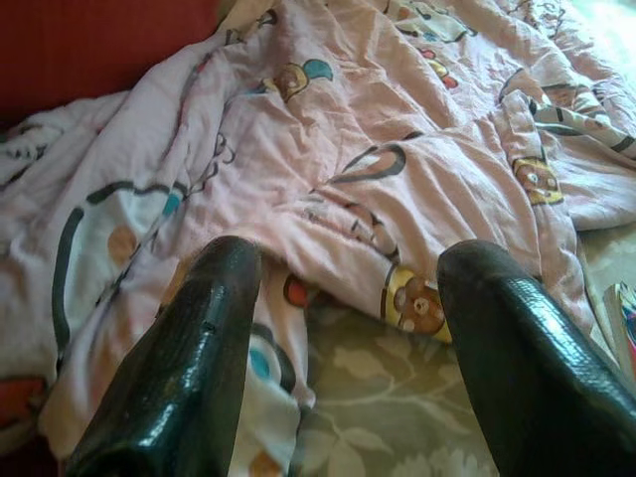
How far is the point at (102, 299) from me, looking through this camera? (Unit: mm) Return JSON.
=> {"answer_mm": 326}
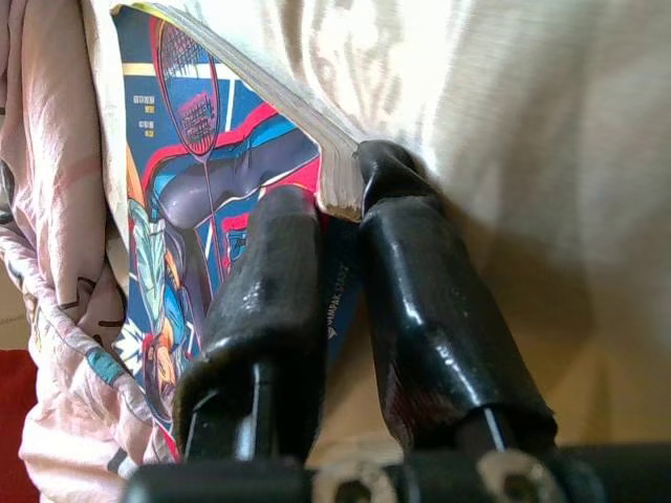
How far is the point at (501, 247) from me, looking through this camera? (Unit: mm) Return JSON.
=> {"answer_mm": 79}
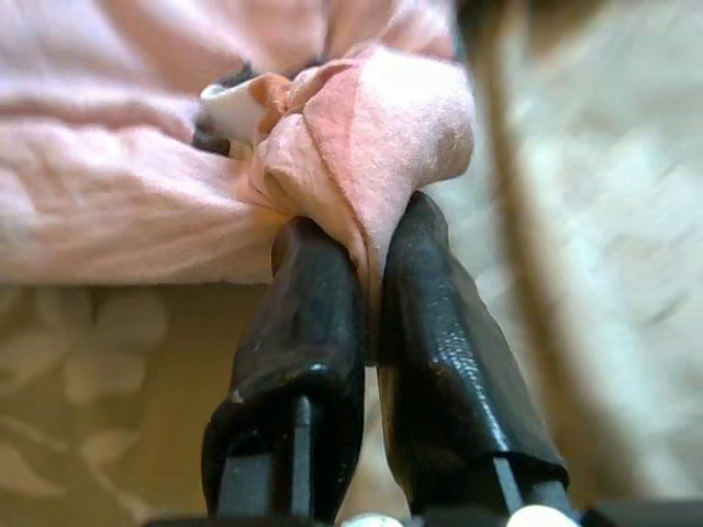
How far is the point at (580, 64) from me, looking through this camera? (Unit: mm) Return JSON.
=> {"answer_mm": 186}
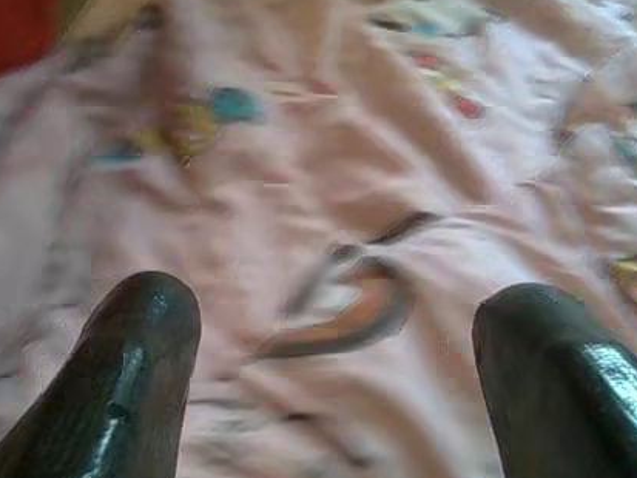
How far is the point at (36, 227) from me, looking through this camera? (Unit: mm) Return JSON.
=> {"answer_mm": 380}
